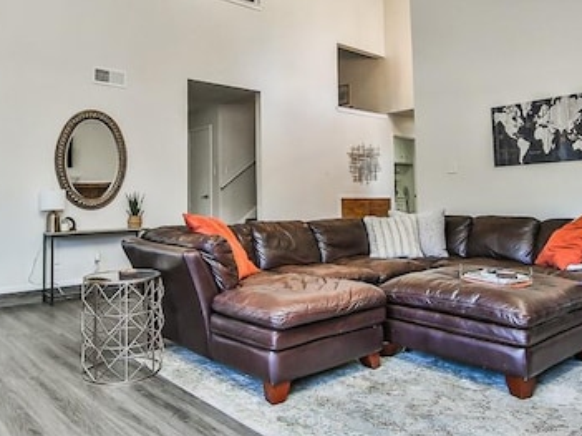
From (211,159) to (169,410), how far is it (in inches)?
238

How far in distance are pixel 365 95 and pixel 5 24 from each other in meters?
6.04

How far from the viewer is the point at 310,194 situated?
7818mm

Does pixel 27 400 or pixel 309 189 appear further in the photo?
pixel 309 189

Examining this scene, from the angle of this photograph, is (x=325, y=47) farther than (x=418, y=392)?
Yes

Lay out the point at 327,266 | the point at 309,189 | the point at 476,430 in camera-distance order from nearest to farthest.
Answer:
1. the point at 476,430
2. the point at 327,266
3. the point at 309,189

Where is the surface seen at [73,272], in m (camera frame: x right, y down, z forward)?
(-2.29, 0.56, 5.49)

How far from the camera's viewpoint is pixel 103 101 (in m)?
5.53

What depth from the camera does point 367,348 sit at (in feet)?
10.4

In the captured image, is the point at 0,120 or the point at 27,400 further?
the point at 0,120

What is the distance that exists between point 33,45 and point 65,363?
10.9 ft

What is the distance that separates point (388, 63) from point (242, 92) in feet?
10.1

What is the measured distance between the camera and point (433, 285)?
324 cm

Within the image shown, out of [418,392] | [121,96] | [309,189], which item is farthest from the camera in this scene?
[309,189]

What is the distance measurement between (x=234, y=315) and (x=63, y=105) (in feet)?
11.5

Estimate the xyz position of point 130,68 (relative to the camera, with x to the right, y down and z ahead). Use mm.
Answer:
(-1826, -1695, 5721)

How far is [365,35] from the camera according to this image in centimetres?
851

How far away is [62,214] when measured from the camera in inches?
209

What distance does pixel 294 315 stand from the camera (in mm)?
2746

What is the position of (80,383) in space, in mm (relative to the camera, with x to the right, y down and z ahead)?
(-1173, 910, 2960)

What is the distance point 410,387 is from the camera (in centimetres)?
295

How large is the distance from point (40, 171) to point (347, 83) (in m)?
6.05

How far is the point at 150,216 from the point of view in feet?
19.7
